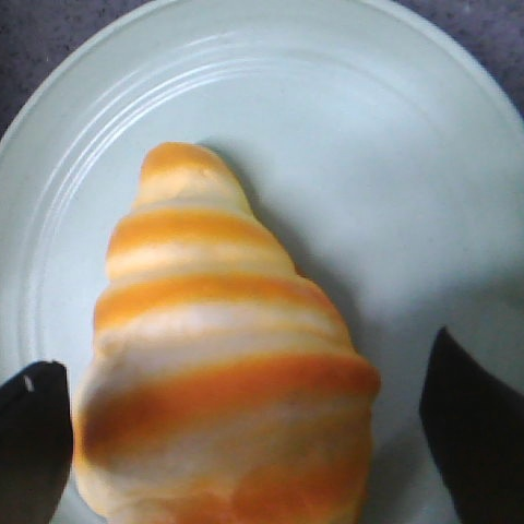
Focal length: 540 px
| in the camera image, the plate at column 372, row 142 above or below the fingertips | Above. |
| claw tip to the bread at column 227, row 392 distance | 0.6 cm. |
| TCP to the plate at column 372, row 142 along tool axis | 6.8 cm. |
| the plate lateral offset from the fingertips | 3.9 cm right. |
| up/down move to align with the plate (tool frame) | 4.4 cm up. |
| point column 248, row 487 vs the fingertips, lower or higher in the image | Lower. |
